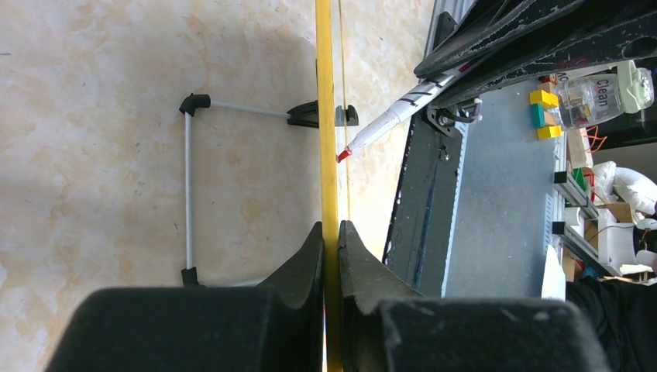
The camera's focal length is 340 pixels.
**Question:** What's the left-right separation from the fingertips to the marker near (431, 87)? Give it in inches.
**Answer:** right: 1.8

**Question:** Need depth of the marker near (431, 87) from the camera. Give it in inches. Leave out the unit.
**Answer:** 6.2

